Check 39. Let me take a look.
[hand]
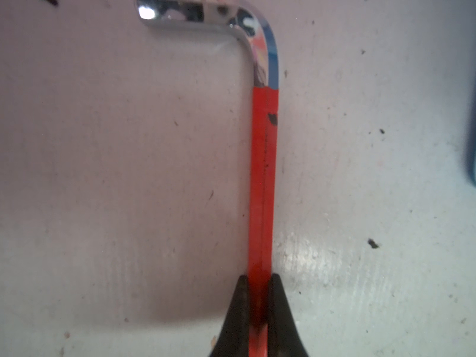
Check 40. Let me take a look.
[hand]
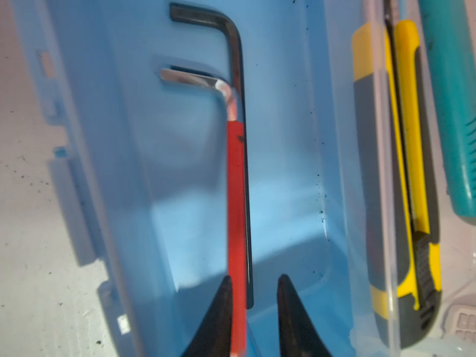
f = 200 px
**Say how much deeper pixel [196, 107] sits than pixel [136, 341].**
0.065 metres

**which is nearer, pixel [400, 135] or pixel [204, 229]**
pixel [400, 135]

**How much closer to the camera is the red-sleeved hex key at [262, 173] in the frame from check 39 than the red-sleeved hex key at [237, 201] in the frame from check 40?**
0.038 metres

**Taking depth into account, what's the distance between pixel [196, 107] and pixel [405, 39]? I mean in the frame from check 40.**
0.117 metres

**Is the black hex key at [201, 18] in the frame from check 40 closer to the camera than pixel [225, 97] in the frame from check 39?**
no

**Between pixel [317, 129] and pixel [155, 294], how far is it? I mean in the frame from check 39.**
0.103 metres

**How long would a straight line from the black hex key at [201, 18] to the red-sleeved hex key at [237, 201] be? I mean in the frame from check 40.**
0.112 metres

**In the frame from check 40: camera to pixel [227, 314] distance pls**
0.078 metres

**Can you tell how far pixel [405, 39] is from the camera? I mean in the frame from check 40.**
0.079 metres

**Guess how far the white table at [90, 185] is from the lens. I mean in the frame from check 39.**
0.087 metres

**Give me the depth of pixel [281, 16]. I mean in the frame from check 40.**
0.150 metres

